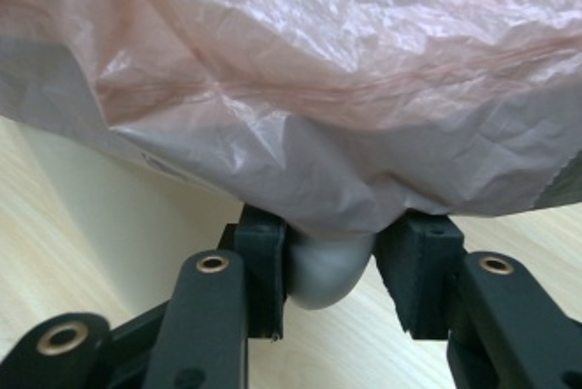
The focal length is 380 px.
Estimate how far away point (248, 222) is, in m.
0.080
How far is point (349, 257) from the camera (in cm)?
8.8
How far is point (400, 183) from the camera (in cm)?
7.5
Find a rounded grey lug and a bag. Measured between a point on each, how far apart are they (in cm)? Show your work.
Rounded grey lug: pixel (322, 275), depth ≈ 8.8 cm
Bag: pixel (349, 99), depth ≈ 7.0 cm
Offset across the image ≈ 3.7 cm
Depth offset = 8.8 − 7.0 = 1.8 cm
Total distance = √(offset across the image² + depth offset²) = √(3.7² + 1.8²) = 4.1 cm
